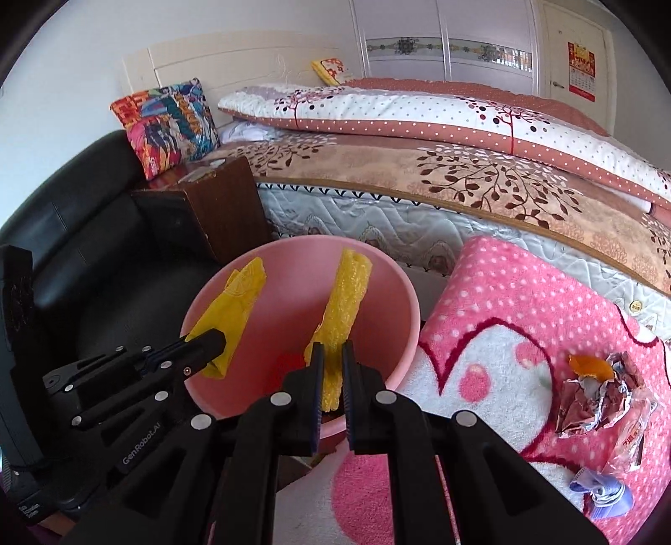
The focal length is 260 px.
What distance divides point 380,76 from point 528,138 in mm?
2371

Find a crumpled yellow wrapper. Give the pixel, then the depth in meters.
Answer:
(235,302), 0.178 meters

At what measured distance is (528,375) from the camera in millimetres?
168

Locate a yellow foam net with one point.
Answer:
(346, 302)

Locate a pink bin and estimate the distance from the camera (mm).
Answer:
[403, 302], 218 mm

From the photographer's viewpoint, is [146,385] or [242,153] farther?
[242,153]

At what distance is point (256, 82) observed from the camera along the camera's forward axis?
3.248 feet

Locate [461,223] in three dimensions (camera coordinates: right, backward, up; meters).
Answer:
(0.239, -0.432, 0.114)

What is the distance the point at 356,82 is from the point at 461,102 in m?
1.066

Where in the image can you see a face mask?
(604,495)

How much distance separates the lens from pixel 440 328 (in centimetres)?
20.7

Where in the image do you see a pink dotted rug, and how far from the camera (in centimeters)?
[524,302], 21.2 centimeters

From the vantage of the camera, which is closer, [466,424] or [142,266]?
[466,424]

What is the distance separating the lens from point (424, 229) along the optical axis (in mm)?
481

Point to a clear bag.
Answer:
(629, 436)

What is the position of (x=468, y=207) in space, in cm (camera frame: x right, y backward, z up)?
(23.2, -38.6, 13.3)

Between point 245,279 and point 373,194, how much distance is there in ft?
1.215

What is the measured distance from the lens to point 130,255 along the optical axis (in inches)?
26.28

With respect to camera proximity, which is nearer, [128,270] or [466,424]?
[466,424]

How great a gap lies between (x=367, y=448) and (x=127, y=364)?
0.143 metres

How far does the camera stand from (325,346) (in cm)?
11.7

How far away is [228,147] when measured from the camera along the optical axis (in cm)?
81.8

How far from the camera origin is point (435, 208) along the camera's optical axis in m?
0.429
